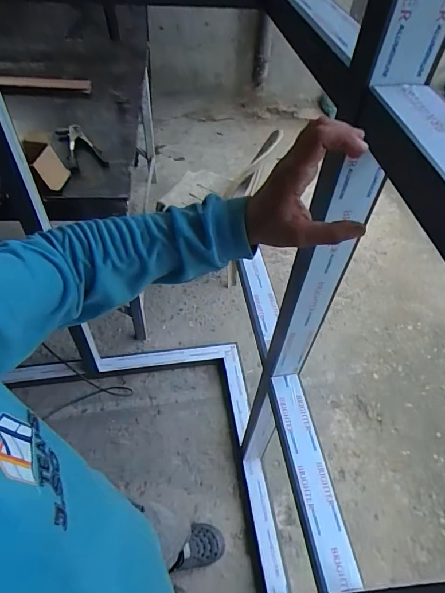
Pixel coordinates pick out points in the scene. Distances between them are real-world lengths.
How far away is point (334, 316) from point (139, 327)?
0.94 meters

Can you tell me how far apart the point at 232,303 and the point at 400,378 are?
835 mm

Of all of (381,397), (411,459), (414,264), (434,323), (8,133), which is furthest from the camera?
(414,264)

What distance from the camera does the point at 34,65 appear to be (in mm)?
1810

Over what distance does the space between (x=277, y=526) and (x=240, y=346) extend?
0.74 metres

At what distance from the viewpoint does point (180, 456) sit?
1.45 metres

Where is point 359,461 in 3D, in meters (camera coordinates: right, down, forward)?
(0.521, 0.626, 1.465)

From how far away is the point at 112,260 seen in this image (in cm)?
42.4

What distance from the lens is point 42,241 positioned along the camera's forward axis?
16.13 inches

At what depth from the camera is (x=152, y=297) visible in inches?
74.30

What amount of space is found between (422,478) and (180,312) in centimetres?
120.9

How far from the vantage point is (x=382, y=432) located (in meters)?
1.57

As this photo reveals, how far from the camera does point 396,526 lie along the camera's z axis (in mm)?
1329

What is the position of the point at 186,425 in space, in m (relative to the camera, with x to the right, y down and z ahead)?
(-0.143, 0.512, 1.535)

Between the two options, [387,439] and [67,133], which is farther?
[387,439]

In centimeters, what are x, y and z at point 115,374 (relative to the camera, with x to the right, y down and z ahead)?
(-44.4, 32.3, 160.4)

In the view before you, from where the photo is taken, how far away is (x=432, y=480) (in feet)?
4.72

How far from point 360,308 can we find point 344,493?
888 mm

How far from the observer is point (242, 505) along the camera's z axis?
1356 mm

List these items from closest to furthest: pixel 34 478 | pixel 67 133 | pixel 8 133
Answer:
1. pixel 34 478
2. pixel 8 133
3. pixel 67 133

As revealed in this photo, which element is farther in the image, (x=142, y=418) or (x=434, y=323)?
(x=434, y=323)

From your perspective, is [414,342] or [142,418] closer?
[142,418]

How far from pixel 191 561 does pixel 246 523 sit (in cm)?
22.5
